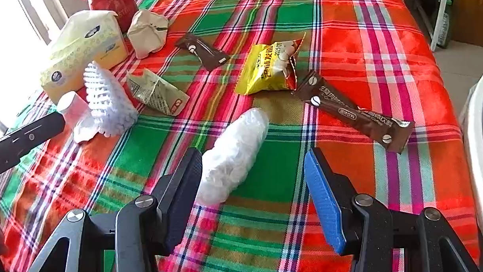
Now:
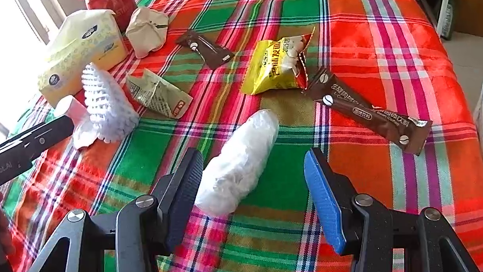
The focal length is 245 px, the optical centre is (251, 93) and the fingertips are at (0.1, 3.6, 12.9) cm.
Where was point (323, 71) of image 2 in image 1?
[312, 74]
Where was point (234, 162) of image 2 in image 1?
[226, 155]
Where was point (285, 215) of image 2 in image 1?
[272, 206]
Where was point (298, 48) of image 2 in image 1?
[288, 52]
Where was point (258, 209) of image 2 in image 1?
[248, 200]
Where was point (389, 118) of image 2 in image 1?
[373, 118]
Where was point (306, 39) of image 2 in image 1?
[297, 44]
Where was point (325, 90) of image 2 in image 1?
[313, 92]
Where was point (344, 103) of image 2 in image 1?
[331, 104]
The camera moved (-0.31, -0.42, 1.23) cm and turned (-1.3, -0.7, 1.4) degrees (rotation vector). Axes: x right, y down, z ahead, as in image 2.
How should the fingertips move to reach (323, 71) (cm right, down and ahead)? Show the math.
In image 1: (312, 74)
Lens distortion: small
With the camera's turn undone = (312, 74) rotated by (1.3, 0.7, -1.4) degrees = (315, 67)
Shift in x = 315 − 323 = -8 px, too small to triangulate
Estimated depth ≈ 17.6 cm
Right of the camera ≈ 5.4 cm
Down from the camera ≈ -1.7 cm
From the fingertips = (right, down, depth) − fingertips = (5.4, -1.7, 17.6) − (0.1, 3.6, 12.9) = (5.3, -5.3, 4.7) cm
Between the fingers? no
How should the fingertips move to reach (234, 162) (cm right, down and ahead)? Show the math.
In image 1: (226, 155)
Lens distortion: too large to triangulate
Estimated depth ≈ 12.9 cm
Right of the camera ≈ -0.9 cm
Down from the camera ≈ 3.8 cm
From the fingertips = (right, down, depth) − fingertips = (-0.9, 3.8, 12.9) − (0.1, 3.6, 12.9) = (-1.0, 0.2, 0.0) cm
Between the fingers? yes
